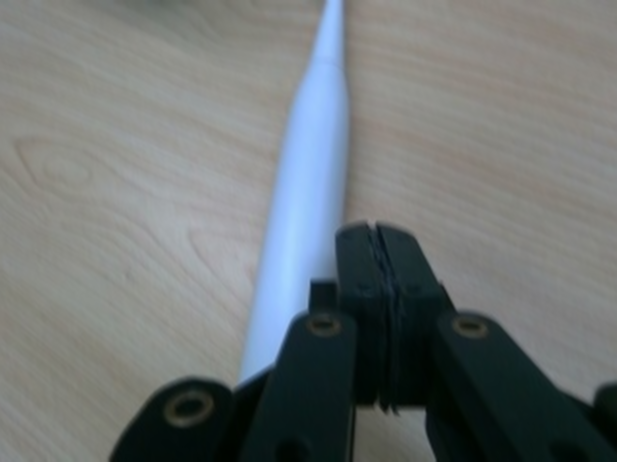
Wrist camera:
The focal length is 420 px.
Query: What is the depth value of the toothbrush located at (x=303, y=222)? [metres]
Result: 0.134m
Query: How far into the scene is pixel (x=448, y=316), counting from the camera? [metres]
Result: 0.072m
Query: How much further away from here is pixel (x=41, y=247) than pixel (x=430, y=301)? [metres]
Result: 0.088m
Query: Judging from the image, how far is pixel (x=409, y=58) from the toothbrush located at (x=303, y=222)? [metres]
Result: 0.099m
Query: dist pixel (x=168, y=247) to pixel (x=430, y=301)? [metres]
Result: 0.109m
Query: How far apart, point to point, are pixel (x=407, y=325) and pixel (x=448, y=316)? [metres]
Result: 0.008m
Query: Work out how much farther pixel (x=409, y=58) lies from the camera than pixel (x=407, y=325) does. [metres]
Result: 0.107m
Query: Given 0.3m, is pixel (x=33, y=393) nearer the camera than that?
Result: yes
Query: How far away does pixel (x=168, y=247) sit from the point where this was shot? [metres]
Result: 0.156m
